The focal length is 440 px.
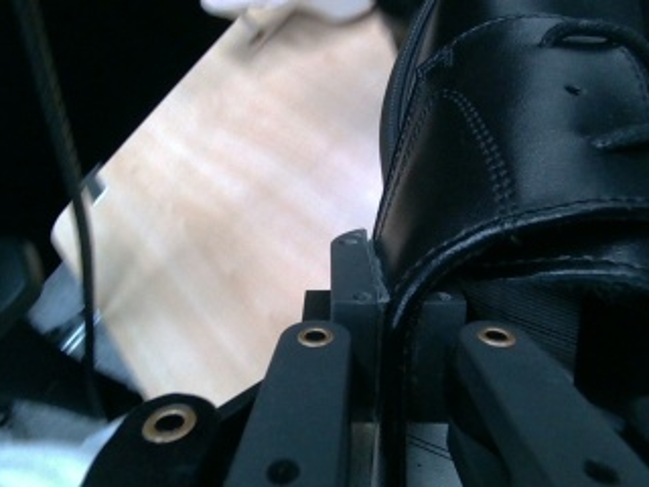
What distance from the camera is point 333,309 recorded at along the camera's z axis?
81 mm

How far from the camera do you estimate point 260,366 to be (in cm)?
35.0

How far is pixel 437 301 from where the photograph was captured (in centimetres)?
7.9

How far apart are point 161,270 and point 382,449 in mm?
388

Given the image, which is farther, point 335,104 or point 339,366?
point 335,104

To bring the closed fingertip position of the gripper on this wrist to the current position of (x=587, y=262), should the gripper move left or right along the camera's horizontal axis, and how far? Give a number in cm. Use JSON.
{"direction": "right", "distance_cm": 3.1}

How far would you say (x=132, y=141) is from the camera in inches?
21.09

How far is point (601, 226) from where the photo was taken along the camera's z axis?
0.074 meters

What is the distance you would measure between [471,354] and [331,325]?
0.024m

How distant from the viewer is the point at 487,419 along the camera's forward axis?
62 millimetres

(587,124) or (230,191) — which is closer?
(587,124)

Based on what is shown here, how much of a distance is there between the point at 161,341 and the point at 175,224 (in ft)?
0.391

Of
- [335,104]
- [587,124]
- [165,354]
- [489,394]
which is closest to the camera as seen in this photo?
[489,394]

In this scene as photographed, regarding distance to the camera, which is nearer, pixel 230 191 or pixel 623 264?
pixel 623 264

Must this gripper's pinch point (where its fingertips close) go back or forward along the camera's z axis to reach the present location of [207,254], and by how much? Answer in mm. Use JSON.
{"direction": "forward", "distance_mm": 305}

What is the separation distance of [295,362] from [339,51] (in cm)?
43.7

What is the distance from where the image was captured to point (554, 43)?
9.5 cm

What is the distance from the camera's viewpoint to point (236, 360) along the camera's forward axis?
36.1 cm

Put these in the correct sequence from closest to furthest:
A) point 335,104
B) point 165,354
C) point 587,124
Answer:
point 587,124 < point 165,354 < point 335,104

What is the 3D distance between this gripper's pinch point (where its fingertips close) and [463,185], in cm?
3.7

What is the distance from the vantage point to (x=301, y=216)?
389 mm

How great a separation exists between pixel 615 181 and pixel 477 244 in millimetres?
26

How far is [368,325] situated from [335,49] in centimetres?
43.0

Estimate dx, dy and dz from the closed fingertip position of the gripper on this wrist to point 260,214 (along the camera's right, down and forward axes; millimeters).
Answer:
(-72, -36, 297)

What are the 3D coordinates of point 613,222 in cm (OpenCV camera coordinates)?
(5.0, -0.4, 7.4)

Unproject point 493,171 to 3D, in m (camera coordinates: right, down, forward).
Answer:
(0.032, -0.013, 0.081)

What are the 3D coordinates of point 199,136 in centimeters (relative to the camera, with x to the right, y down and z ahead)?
(-13.6, -11.6, 48.7)
